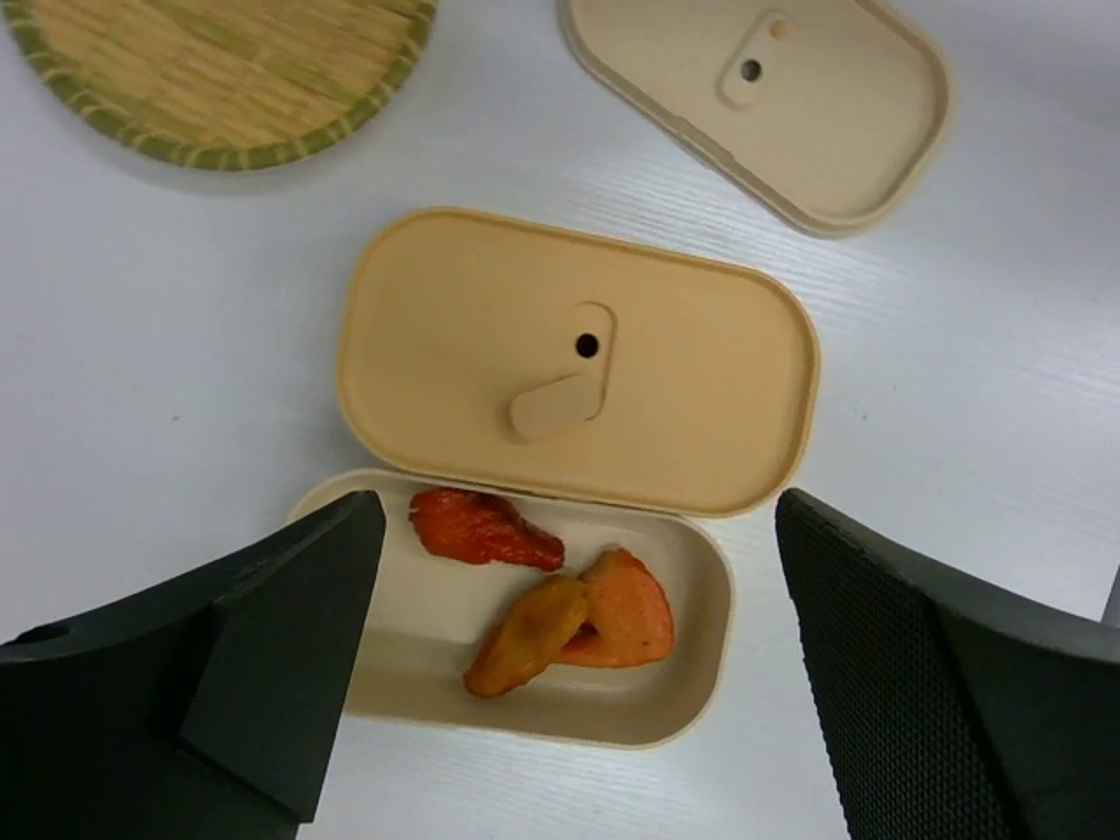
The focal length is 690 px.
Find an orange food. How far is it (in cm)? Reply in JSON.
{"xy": [476, 529], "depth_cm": 28.5}
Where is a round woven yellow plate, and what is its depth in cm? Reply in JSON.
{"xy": [228, 86], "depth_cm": 28.9}
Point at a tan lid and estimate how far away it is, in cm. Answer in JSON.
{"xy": [518, 354], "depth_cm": 26.9}
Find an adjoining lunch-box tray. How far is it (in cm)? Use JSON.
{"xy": [433, 608], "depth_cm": 31.4}
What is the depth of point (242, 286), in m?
0.304
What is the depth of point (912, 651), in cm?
8.9
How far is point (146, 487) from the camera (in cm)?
30.3
